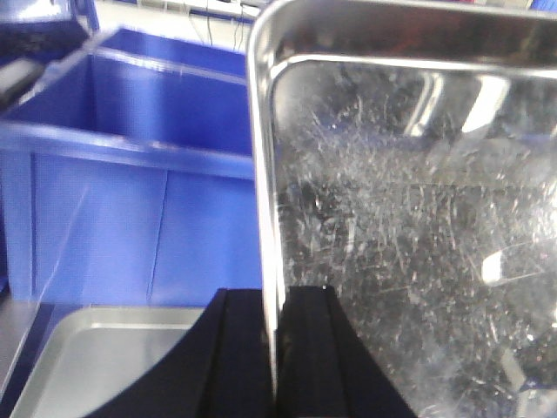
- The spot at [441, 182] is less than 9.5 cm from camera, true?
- no
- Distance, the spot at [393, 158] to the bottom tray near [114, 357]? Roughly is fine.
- In the real scene, the spot at [393, 158] and the bottom tray near [114, 357] are separated by 31 cm, point to point.
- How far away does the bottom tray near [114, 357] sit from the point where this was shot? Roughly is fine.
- The range from the camera to the bottom tray near [114, 357] is 38 cm.
